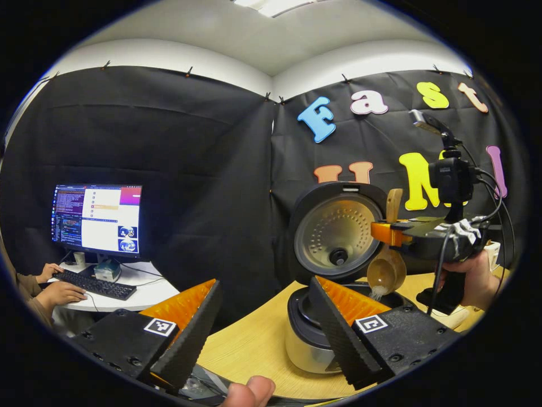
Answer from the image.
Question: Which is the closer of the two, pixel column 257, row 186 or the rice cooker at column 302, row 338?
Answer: The rice cooker at column 302, row 338

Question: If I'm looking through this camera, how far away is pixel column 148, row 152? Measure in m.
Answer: Roughly 0.666m

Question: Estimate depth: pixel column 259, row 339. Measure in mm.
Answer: Roughly 325mm

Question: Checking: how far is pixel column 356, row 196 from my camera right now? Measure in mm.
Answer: Roughly 312mm

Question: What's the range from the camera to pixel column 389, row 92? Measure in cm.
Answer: Roughly 66.1cm

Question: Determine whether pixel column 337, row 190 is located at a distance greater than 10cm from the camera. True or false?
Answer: True

